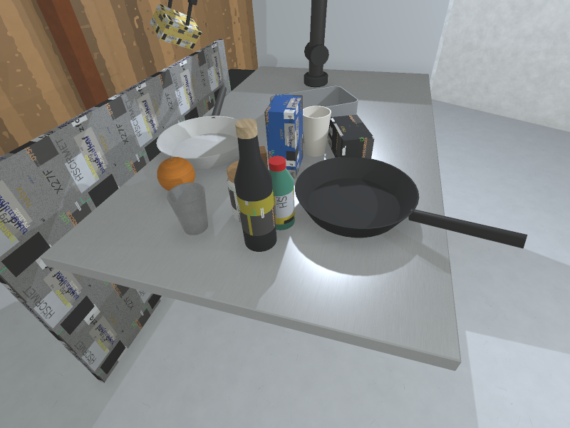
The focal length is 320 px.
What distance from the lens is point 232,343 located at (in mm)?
1133

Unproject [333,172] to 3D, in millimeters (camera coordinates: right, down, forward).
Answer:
(111, -93, 724)

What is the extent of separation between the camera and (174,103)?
117.0 cm

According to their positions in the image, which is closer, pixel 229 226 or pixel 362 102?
pixel 229 226

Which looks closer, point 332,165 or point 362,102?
point 332,165

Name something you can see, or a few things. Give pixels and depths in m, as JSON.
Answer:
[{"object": "cup", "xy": [190, 211], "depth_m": 0.566}, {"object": "box", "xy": [350, 137], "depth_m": 0.730}, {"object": "bottle", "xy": [254, 190], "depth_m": 0.485}]

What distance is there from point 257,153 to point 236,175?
52 millimetres

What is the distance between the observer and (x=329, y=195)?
68.2cm

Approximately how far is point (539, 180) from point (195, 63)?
1.91m

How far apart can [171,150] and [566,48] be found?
252.7cm

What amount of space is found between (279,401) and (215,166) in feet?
2.42

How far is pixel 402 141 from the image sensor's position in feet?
2.81

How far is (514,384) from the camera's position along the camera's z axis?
99.1cm

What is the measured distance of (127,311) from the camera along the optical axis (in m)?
1.10

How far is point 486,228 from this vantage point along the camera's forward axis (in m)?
0.50

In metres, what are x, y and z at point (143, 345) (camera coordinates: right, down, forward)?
(-0.507, 0.471, 1.141)

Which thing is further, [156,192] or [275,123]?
[156,192]

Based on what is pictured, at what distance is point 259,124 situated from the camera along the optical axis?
974 mm
